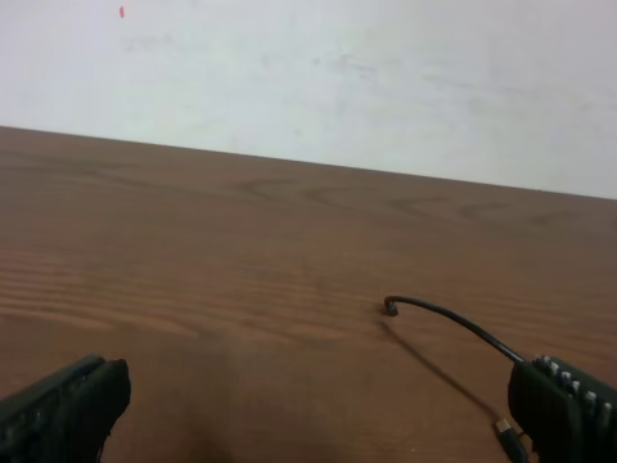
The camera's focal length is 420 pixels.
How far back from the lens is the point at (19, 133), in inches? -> Maybe 22.6 inches.
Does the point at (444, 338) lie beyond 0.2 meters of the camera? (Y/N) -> Y
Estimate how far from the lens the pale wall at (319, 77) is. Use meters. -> It's roughly 0.555 meters from the lens.
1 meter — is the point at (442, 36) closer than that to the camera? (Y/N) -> Y
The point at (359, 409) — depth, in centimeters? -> That's 27.9 centimeters.
